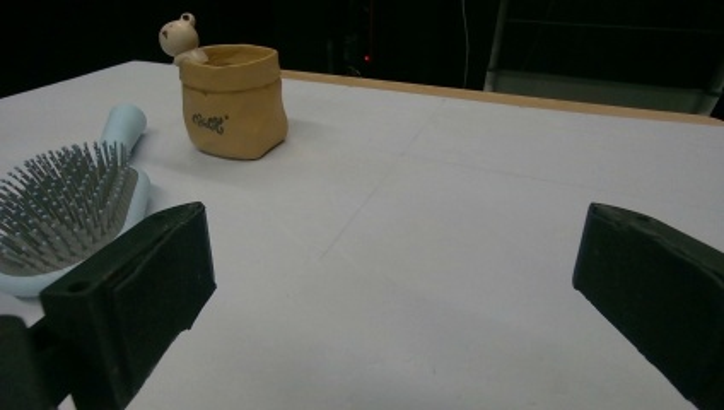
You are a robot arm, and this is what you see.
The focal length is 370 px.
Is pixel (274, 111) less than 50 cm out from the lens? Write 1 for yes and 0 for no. 1
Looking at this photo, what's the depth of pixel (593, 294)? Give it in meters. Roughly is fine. 0.08 m.
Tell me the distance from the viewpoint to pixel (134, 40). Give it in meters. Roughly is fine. 1.23 m.
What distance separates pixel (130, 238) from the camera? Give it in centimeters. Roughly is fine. 7 cm.
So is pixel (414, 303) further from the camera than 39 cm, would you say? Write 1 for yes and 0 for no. 0
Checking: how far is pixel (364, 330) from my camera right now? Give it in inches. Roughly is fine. 7 in.
